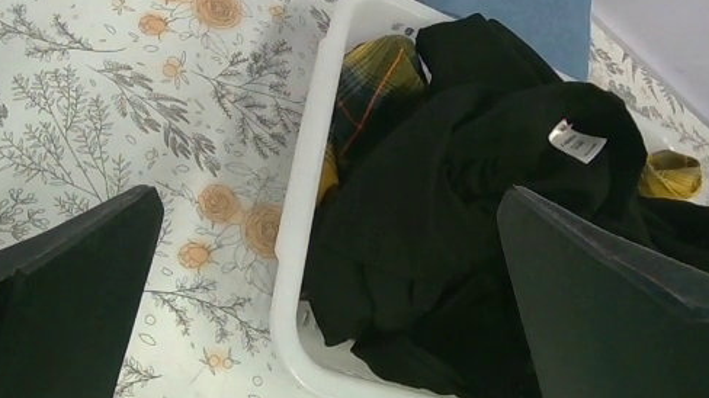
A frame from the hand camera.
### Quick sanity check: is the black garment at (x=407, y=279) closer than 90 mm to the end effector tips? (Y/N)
N

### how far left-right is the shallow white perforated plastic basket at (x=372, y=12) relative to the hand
Probably 26 mm right.

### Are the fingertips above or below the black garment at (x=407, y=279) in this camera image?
In the camera image, the fingertips are above the black garment at (x=407, y=279).

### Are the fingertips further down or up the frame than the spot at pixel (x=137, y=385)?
In the frame, the fingertips appear further up.

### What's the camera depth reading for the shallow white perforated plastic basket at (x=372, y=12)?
It's 393 mm away.

